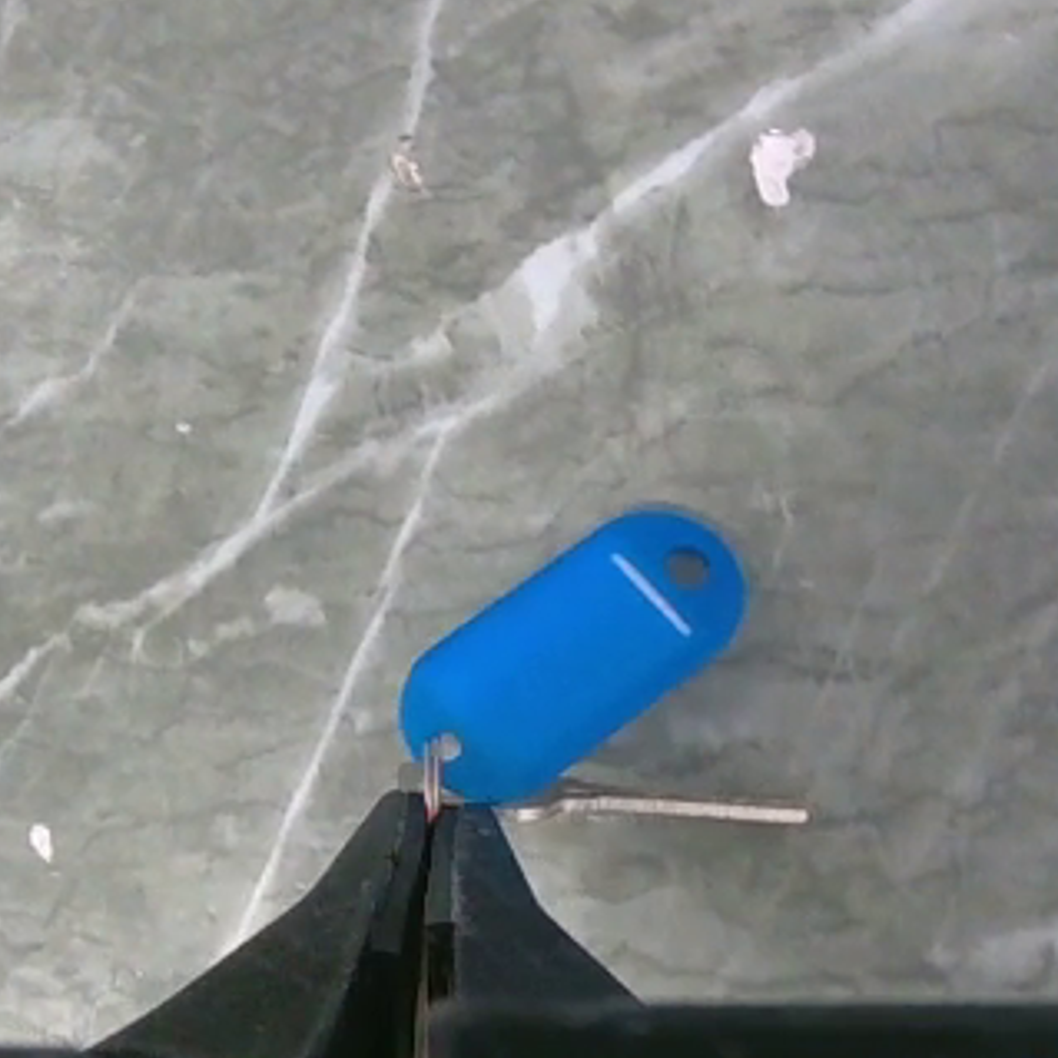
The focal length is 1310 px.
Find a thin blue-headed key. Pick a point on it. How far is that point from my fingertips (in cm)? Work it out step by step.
Where the fingertips would meet: pixel (462, 815), depth: about 14.9 cm
Thin blue-headed key: pixel (621, 618), depth: about 15.8 cm
Ahead = object depth - fingertip depth = 15.8 - 14.9 = 0.9 cm
Right of the fingertips: about 1.9 cm
Down from the fingertips: about -2.3 cm
Straight-line distance = sqrt(ahead^2 + right^2 + down^2) = sqrt(0.9^2 + 1.9^2 + (-2.3)^2) = 3.1 cm
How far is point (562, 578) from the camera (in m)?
0.161
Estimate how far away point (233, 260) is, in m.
0.182
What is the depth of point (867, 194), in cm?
16.2
